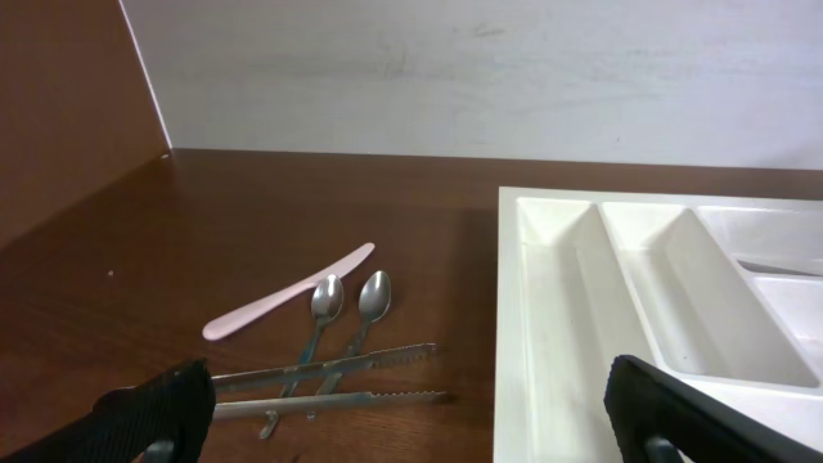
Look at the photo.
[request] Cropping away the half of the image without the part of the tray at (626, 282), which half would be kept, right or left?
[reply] Right.
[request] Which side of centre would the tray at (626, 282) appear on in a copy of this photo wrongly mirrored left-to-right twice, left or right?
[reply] Right.
